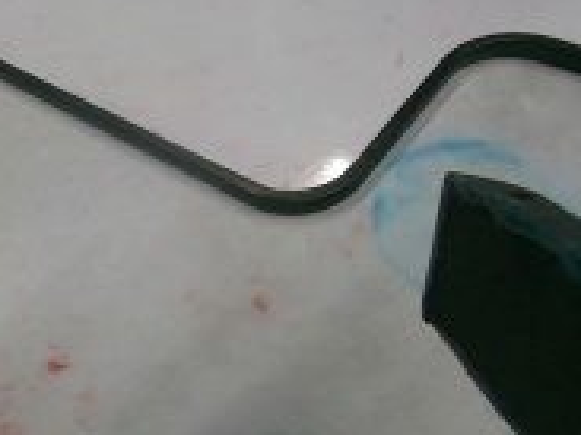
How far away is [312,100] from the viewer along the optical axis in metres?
0.185

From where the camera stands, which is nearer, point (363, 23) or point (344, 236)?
point (344, 236)

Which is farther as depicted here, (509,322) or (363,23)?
(363,23)

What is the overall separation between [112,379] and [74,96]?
0.285ft

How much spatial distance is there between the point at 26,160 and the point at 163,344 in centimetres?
7.0

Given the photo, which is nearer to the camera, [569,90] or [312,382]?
[312,382]

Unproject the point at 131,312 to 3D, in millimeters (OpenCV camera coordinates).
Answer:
(-35, 21, 148)

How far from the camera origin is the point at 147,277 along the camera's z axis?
15.3 centimetres

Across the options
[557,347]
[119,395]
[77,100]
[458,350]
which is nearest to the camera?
[557,347]

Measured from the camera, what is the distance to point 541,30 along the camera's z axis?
7.88 inches

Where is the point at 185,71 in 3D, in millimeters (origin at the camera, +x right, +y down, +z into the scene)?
(-30, -41, 193)

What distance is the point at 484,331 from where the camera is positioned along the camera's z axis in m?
0.102

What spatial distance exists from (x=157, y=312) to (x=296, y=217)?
0.131 feet

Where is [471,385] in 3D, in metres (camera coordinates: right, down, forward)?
(0.034, 0.033, 0.139)

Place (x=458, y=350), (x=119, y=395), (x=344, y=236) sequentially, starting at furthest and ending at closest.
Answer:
(x=344, y=236)
(x=119, y=395)
(x=458, y=350)

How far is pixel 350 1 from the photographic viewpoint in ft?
0.693

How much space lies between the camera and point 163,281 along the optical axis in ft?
0.502

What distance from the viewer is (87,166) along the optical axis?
0.175 meters

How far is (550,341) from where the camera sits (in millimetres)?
89

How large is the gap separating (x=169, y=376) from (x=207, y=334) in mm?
12

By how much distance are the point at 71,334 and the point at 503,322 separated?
8.9 centimetres

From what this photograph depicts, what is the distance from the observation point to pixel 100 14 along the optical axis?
0.211 meters

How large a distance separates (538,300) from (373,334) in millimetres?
57
